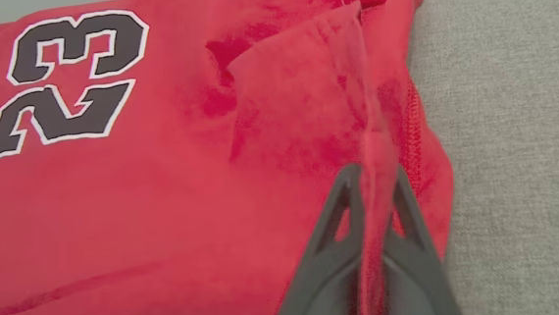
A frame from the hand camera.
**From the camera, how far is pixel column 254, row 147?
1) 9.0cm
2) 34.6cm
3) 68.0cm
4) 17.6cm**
4

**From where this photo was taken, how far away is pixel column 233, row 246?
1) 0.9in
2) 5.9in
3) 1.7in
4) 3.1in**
2

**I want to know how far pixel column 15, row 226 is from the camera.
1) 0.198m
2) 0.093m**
1

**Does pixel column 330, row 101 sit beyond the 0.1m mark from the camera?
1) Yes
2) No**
1

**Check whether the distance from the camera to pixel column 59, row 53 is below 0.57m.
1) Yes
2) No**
1

